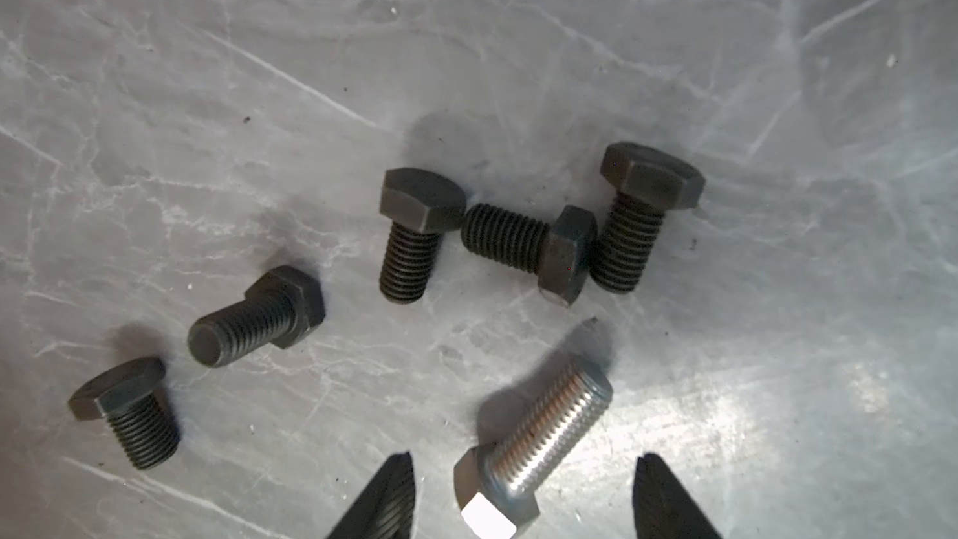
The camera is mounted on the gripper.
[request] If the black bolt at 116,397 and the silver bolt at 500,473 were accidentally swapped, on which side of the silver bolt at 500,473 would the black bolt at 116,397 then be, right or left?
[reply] right
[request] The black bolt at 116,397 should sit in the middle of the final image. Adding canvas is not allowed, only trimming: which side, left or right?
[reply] right
